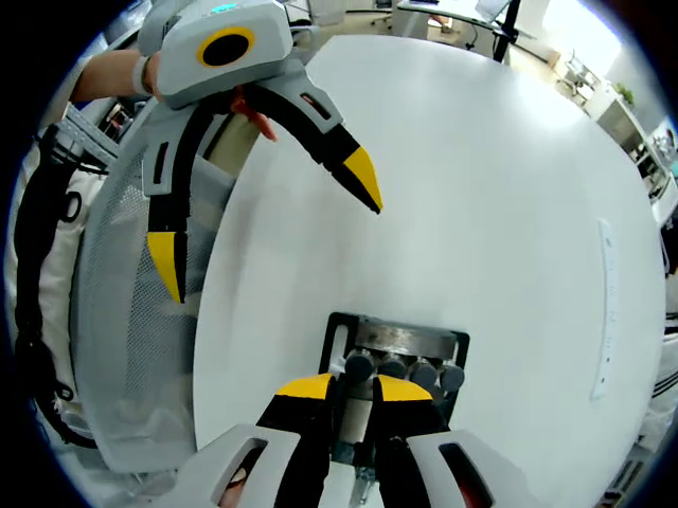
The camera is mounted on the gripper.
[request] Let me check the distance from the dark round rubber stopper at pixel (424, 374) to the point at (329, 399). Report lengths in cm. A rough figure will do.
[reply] Roughly 8 cm in a straight line.
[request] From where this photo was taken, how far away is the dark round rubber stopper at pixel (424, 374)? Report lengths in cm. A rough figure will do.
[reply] It's about 13 cm away.
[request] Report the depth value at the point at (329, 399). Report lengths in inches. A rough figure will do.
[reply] It's about 3 in away.
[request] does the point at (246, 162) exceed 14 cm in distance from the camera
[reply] yep
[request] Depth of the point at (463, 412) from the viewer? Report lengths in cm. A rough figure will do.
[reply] Close to 17 cm.
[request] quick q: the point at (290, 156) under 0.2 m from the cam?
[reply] nope
